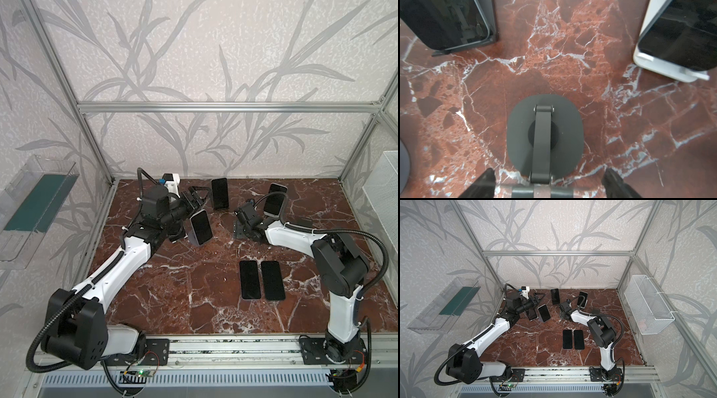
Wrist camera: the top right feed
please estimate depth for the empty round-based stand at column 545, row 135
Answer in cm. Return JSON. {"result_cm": 12.2}
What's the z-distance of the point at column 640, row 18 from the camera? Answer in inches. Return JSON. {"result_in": 6.7}
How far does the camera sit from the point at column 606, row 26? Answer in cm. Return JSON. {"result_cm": 16.7}
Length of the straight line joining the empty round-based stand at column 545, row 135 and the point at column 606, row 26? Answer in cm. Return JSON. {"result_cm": 14.3}
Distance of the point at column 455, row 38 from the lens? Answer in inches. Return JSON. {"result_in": 5.1}
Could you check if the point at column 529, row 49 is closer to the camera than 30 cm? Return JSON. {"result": true}
